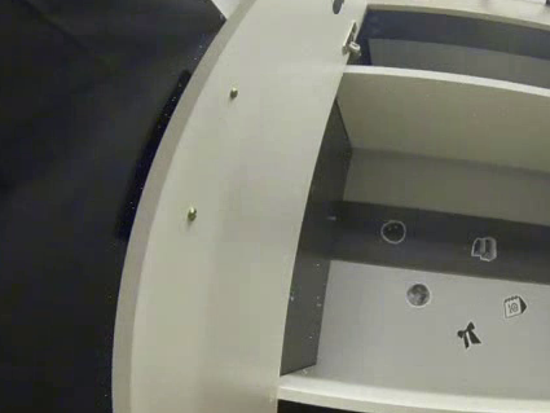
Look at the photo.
Question: What distance separates the white cabinet at x=479, y=325 from the spot at x=353, y=351? Tell me briefly.
Answer: Looks like 21.2 cm.

Question: How far off is the white cabinet at x=479, y=325 from whoever took this picture? Tell me briefly.
Answer: It's about 56.7 cm away.

Question: Of the spot at x=167, y=114 and the spot at x=498, y=201, is the latter farther from the camera? (yes/no)
Answer: no

